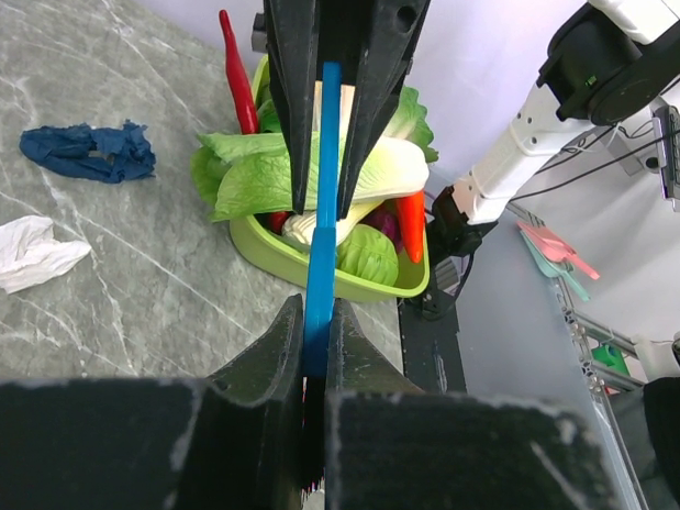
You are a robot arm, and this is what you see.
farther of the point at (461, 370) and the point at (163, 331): The point at (461, 370).
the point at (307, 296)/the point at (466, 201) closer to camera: The point at (307, 296).
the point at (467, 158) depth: 92 cm.
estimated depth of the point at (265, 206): 40 cm.
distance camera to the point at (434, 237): 65 cm.
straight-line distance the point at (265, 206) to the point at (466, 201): 29 cm.
